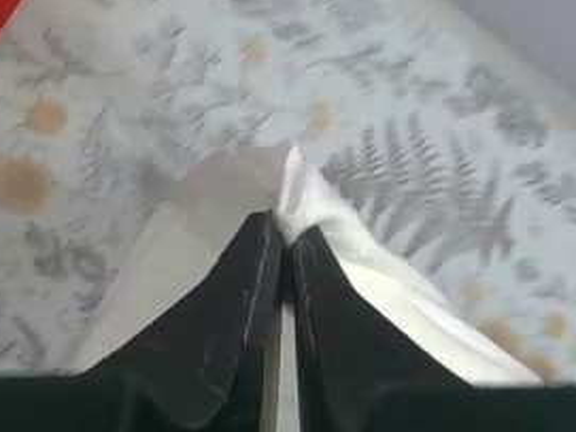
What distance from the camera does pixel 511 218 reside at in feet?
1.89

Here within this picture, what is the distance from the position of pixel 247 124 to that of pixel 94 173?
0.10 m

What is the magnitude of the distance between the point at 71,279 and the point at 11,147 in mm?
75

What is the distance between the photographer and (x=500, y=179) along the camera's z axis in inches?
22.68

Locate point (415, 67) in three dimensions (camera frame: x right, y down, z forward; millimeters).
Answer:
(86, -101, 556)

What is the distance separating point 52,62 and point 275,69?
13.5cm

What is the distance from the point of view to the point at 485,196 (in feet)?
1.86

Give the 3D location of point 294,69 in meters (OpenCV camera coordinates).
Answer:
(0.004, -0.091, 0.512)

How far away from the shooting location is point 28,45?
17.30 inches

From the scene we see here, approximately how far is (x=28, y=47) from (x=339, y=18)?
19.9 cm

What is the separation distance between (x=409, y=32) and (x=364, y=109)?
0.07m

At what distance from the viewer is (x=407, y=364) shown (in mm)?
84

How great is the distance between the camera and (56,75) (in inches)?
17.50

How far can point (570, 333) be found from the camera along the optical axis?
58.7 centimetres

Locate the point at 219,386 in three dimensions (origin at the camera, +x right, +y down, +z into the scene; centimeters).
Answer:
(-0.6, 1.5, 7.8)

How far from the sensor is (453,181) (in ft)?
1.83

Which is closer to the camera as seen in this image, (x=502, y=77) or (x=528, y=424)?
(x=528, y=424)

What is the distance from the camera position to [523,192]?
585 millimetres

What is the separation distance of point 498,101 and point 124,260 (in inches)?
11.49
